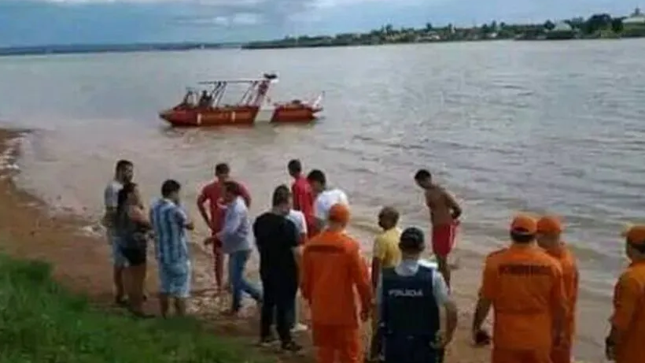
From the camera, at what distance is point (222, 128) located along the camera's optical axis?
4959 centimetres

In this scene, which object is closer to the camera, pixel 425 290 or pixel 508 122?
pixel 425 290

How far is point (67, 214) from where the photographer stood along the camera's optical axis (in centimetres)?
2369

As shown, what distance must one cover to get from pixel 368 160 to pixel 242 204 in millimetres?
25701

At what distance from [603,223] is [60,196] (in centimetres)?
1406

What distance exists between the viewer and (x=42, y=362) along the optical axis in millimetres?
7474

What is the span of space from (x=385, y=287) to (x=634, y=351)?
1.89 m

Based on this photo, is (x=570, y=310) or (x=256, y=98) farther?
(x=256, y=98)

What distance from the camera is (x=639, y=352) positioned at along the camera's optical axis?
25.0 feet

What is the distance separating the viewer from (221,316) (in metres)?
12.8

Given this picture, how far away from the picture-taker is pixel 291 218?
10.1 m

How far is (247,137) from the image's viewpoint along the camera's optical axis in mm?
46084

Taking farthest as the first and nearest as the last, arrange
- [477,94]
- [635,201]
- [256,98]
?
1. [477,94]
2. [256,98]
3. [635,201]

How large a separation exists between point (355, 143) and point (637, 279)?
36754 millimetres

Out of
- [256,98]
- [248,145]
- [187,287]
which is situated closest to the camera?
[187,287]

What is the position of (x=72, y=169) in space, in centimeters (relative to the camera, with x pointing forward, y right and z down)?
(3561, -839, -40)

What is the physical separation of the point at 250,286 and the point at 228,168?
1.61 m

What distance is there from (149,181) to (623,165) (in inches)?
560

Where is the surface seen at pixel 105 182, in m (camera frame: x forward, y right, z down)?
(31.51, -6.47, 0.02)

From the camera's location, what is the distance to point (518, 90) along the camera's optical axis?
7375cm

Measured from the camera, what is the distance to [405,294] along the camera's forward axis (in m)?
7.28

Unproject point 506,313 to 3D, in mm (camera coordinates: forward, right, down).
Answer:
(7464, 1297, 933)

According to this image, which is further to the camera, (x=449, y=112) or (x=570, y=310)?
(x=449, y=112)
